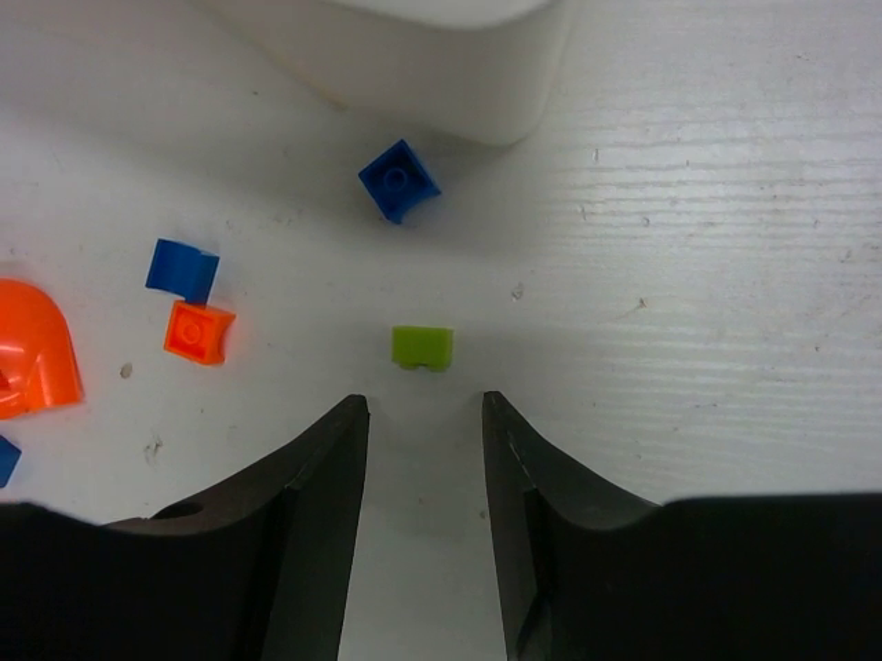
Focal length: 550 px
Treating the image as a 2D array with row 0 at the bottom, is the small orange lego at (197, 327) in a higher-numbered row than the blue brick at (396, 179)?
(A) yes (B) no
B
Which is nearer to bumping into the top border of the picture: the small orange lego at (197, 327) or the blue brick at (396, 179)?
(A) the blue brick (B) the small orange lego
A
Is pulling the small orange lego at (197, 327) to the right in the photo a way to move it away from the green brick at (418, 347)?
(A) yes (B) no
B
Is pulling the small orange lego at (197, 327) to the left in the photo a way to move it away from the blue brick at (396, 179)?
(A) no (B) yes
B
